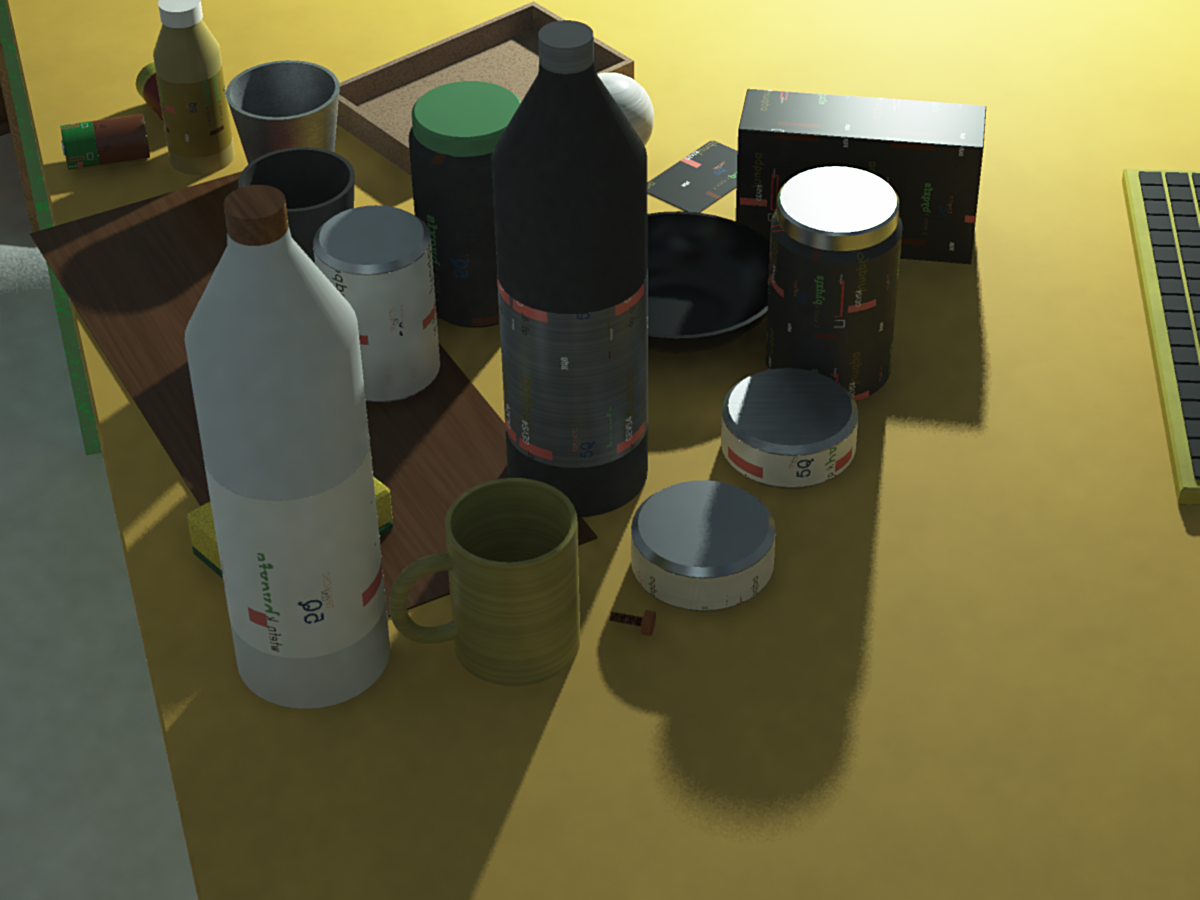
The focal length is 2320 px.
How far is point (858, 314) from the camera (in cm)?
145.3
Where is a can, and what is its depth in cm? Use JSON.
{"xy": [702, 545], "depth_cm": 135.2}
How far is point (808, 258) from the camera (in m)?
1.430
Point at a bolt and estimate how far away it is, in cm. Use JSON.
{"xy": [637, 620], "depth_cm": 134.2}
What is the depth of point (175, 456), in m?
1.473
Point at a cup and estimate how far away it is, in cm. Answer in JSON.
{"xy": [284, 107], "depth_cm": 171.1}
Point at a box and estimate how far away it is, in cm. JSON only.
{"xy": [877, 144], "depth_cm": 157.2}
